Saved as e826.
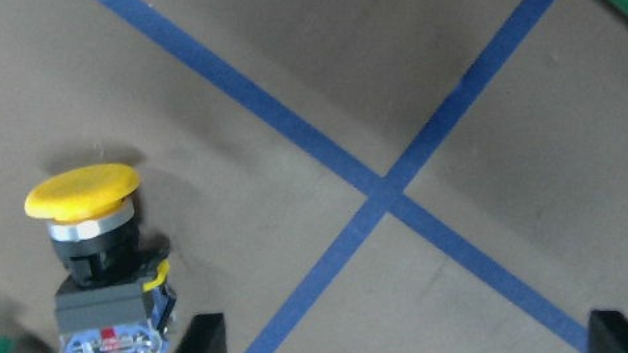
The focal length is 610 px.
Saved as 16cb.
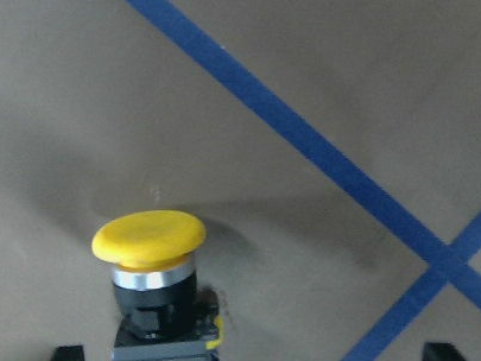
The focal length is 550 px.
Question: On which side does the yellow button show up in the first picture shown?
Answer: left

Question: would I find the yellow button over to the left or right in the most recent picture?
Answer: left

